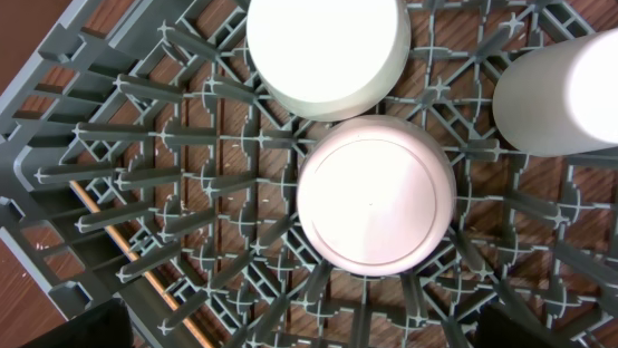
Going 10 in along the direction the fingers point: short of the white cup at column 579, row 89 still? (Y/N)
N
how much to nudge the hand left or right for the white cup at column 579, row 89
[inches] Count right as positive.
5.5
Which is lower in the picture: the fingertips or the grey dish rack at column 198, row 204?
the fingertips
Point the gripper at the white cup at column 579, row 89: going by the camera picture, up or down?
up
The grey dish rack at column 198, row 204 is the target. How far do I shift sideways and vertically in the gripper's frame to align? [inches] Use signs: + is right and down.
(-4.1, 3.7)
